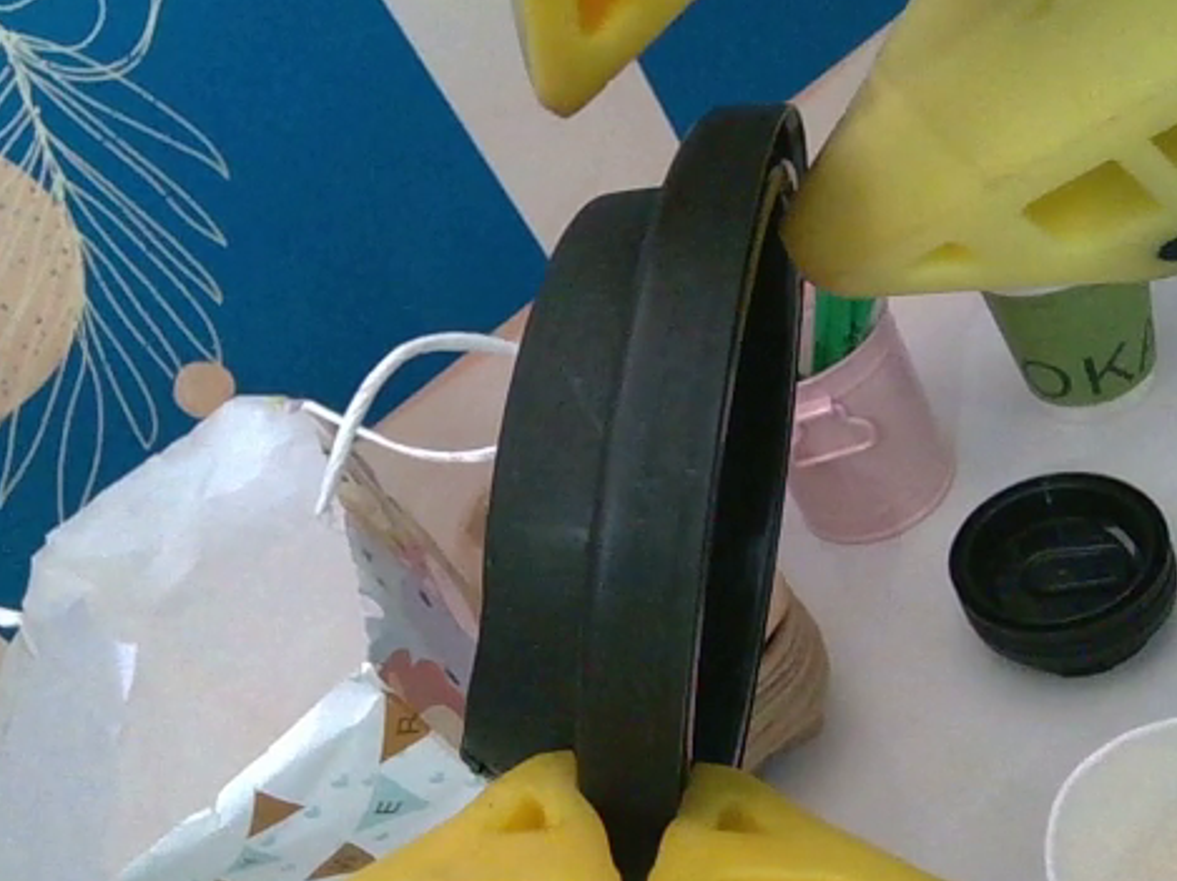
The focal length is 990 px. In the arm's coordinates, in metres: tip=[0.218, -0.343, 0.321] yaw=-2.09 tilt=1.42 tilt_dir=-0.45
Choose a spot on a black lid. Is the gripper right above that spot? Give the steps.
Black lid: at (651, 488)
Where the gripper would land: (642, 827)
Offset right in the image ≈ 0.018 m
Offset up in the image ≈ 0.002 m
Image right, in the arm's axes = (cos(yaw), sin(yaw)) = (cos(-2.09), sin(-2.09)) = (-0.496, -0.868)
Image up, in the arm's axes = (-sin(yaw), cos(yaw)) = (0.868, -0.496)
Move = offset right * image right + offset up * image up = 0.018 * (-0.496, -0.868) + 0.002 * (0.868, -0.496) = (-0.007, -0.017) m
Target = tip + move = (0.218, -0.343) + (-0.007, -0.017) = (0.211, -0.360) m
Distance to move = sqrt((-0.007)^2 + (-0.017)^2) = 0.018 m
Lined up (within 0.02 m)? 0.018 < 0.02, so yes
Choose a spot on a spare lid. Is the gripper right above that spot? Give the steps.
Spare lid: at (1065, 576)
Where the gripper would land: (642, 827)
Offset right in the image ≈ 0.074 m
Offset up in the image ≈ 0.266 m
Image right, in the arm's axes = (cos(yaw), sin(yaw)) = (cos(-2.09), sin(-2.09)) = (-0.496, -0.868)
Image up, in the arm's axes = (-sin(yaw), cos(yaw)) = (0.868, -0.496)
Move = offset right * image right + offset up * image up = 0.074 * (-0.496, -0.868) + 0.266 * (0.868, -0.496) = (0.194, -0.196) m
Target = tip + move = (0.218, -0.343) + (0.194, -0.196) = (0.412, -0.539) m
Distance to move = sqrt(0.194^2 + (-0.196)^2) = 0.276 m
Lined up (within 0.02 m)? 0.276 >= 0.02, so no
